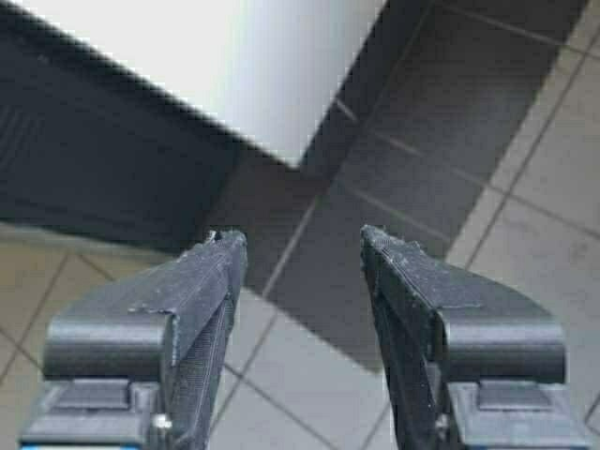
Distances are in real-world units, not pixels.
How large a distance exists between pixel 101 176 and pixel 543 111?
0.811 meters

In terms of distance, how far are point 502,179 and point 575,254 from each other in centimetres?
18.9

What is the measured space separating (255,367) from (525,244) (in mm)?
597

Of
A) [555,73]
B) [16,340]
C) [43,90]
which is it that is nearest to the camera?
[43,90]

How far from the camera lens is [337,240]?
124.5cm

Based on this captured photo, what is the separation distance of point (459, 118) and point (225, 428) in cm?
79.6

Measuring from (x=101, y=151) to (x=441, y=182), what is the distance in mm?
626

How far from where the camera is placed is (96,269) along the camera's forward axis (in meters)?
1.469

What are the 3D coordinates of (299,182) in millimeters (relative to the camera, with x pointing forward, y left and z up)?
(1299, 53, 56)

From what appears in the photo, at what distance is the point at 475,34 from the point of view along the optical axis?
1.206 meters

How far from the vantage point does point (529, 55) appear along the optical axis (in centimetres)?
116.4

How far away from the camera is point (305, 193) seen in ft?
4.233

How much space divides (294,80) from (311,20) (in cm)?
9.4

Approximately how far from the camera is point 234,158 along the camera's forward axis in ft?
4.423

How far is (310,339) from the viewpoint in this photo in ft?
4.028

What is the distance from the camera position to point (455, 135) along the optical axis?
118.8cm

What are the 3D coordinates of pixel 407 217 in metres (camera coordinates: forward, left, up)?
(1.199, -0.164, -0.017)

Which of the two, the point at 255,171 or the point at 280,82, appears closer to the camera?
the point at 280,82

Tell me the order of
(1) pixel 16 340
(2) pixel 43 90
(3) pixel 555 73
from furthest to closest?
(1) pixel 16 340 → (3) pixel 555 73 → (2) pixel 43 90

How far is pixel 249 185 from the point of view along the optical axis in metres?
1.349

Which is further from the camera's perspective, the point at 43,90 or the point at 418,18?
the point at 418,18

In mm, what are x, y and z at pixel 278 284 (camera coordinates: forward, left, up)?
(1277, 96, -160)

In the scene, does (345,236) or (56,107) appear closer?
(56,107)
